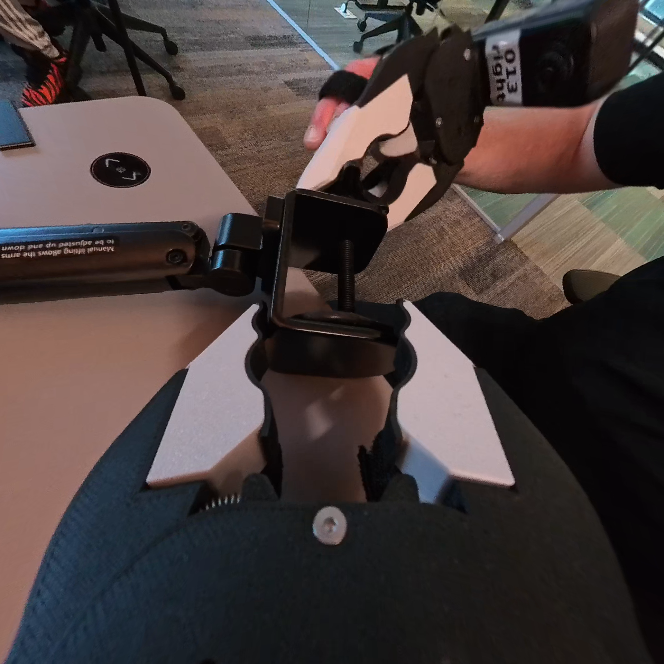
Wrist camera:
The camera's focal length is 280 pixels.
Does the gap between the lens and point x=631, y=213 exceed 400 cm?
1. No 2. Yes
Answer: 1
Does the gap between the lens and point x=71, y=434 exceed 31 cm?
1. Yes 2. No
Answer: 2
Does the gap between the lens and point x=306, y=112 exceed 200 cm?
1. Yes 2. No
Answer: 2
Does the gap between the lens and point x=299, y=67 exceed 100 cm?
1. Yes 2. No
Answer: 1
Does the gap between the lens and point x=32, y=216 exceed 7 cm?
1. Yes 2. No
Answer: 1
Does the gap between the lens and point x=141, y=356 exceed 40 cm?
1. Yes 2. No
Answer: 2
